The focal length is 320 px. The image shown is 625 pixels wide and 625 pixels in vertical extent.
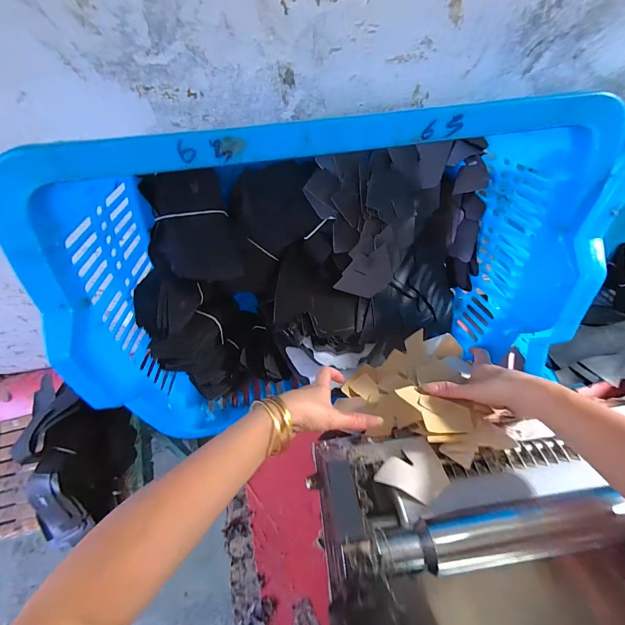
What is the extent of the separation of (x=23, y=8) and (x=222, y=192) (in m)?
0.198

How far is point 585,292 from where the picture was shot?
34.0 cm

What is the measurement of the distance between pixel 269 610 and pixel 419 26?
69.9cm

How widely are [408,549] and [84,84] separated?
49.8cm

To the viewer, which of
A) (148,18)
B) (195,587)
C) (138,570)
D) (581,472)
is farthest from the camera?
(195,587)

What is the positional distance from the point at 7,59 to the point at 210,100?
0.160 m

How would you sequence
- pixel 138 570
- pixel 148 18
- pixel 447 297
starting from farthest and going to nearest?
pixel 447 297
pixel 148 18
pixel 138 570

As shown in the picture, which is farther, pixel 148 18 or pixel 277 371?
pixel 277 371

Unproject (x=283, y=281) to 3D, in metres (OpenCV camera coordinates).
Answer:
(-0.039, -0.042, 0.428)

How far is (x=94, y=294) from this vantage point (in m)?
0.317

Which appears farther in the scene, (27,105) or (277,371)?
(277,371)

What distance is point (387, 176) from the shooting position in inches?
15.08

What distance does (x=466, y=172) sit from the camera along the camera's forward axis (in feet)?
1.387

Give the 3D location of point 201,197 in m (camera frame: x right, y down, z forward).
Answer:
(-0.129, -0.134, 0.372)

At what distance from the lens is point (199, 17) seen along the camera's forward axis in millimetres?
257

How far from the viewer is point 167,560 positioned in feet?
0.811

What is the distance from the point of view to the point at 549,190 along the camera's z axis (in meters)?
0.331

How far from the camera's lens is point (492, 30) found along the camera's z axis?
12.00 inches

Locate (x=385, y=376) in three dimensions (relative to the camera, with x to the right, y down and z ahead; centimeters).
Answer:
(11.0, 9.7, 48.4)

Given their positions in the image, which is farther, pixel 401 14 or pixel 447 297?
pixel 447 297

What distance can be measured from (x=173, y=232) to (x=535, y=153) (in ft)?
1.291

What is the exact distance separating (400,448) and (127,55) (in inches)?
18.50

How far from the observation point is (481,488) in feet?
1.094
